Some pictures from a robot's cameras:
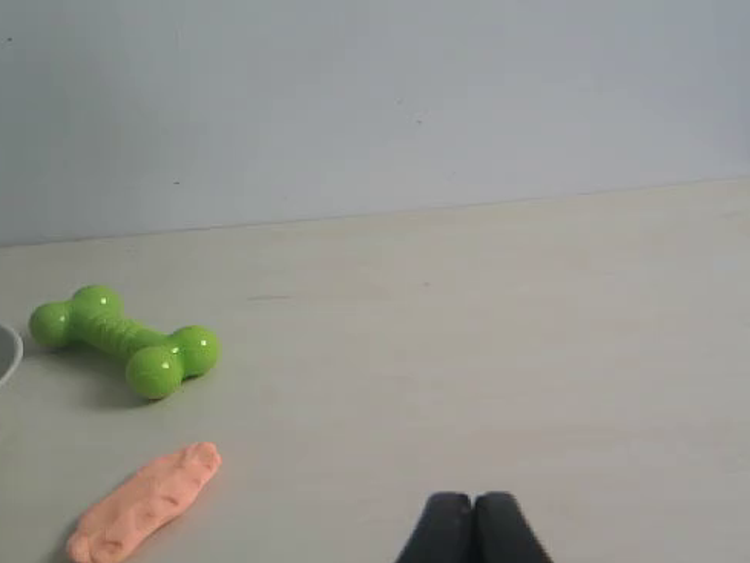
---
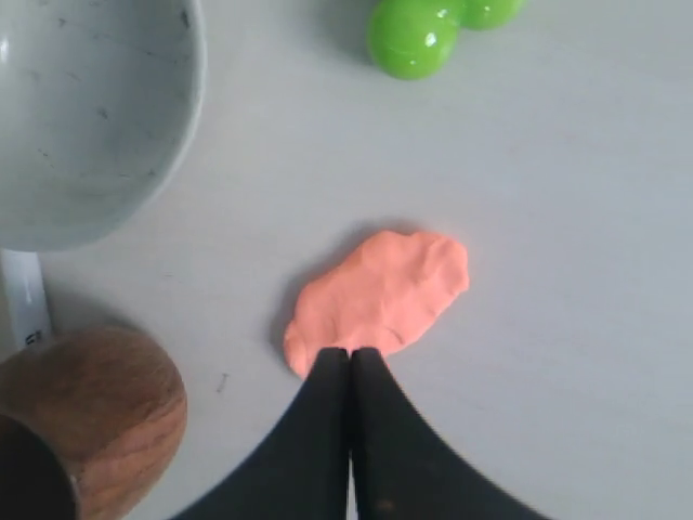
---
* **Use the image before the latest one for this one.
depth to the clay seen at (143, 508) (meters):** 0.365
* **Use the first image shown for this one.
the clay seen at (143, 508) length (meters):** 0.085
